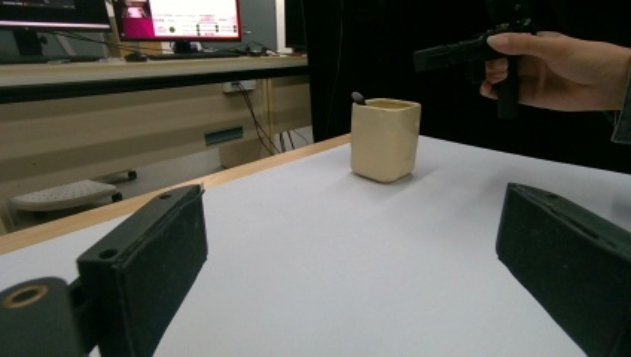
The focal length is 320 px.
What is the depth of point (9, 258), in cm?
31.7
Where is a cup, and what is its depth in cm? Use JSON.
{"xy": [386, 119], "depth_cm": 43.4}
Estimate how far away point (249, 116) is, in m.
1.669
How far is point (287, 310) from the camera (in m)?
0.253
